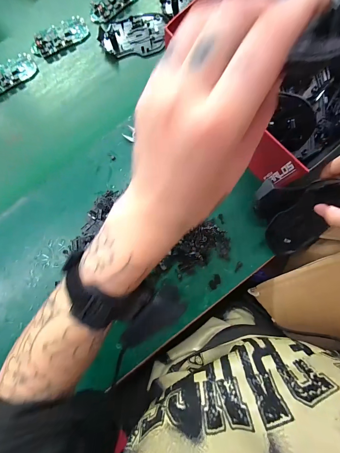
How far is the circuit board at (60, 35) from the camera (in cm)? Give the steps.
Edge pixels: (31, 51), (87, 26)
Real span ≈ 10.3 cm
Apparent span = √((87 − 31)² + (51 − 26)²) = 61 px
Focal length ≈ 230 px
Depth = focal length × real span ÷ apparent span = 230 × 10.3 ÷ 61 = 38.8 cm
